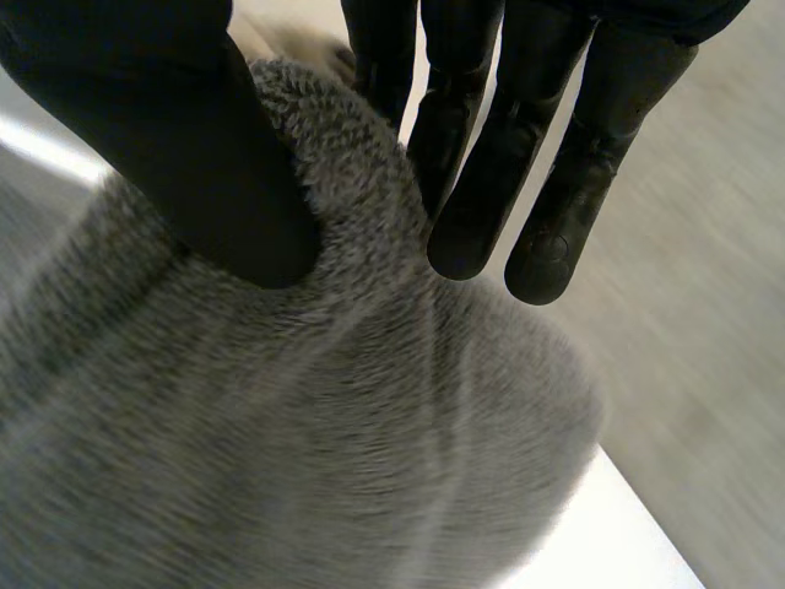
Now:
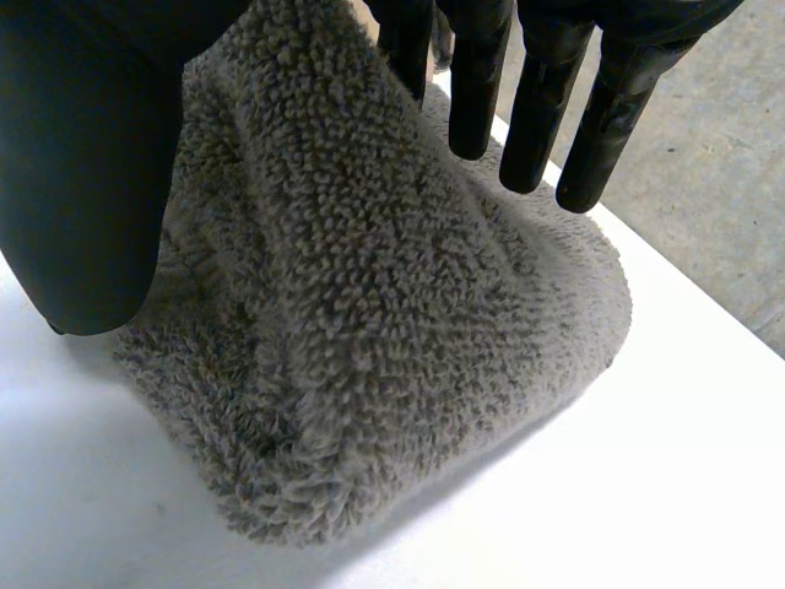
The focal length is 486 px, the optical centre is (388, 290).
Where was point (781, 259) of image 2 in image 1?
[632, 387]
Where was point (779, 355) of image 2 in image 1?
[621, 472]
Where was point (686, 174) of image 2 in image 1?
[570, 299]
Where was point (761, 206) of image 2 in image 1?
[621, 338]
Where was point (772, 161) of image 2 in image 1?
[633, 302]
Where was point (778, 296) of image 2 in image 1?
[626, 419]
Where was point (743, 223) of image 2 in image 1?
[607, 351]
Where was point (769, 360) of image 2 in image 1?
[602, 476]
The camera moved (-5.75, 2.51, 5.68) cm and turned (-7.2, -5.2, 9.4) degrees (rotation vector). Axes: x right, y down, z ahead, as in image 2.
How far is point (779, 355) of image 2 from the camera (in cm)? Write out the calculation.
Same point in image 1: (621, 472)
Lens distortion: small
With the camera's turn undone = (621, 472) rotated by (7.2, 5.2, -9.4) degrees = (691, 369)
Shift in x = 691 − 779 = -88 px
Pixels from centre = 691 − 388 = 303 px
Depth = (focal length × move right − pixels from centre × move ahead) ÷ shift = (486 × (-5.75) − 303 × 5.68) ÷ (-88) = (-2794.5 − 1721.04) ÷ (-88) = -4515.54 ÷ (-88) = 51.3 cm
